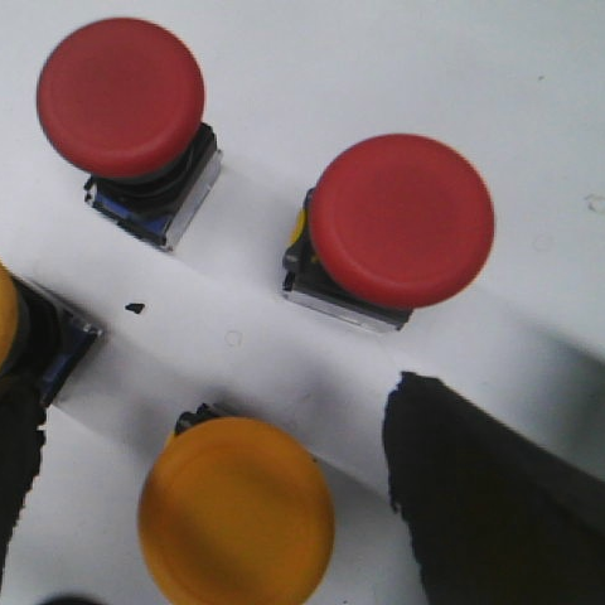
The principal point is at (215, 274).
**Tell me the x, y and z of the red button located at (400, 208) as seen from the camera, in cm, with x right, y up, z forward.**
[3.9, 1.4, 13.0]

